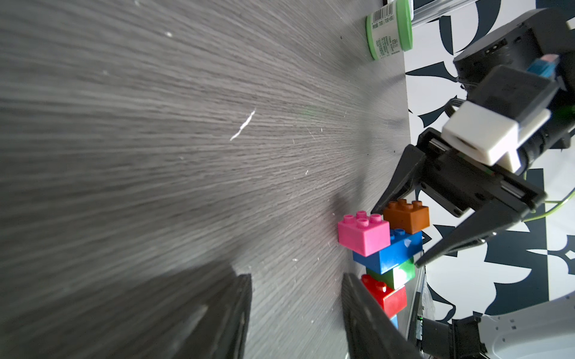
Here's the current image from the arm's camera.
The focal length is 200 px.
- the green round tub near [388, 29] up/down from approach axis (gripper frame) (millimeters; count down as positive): -131
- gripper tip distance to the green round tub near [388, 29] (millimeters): 330
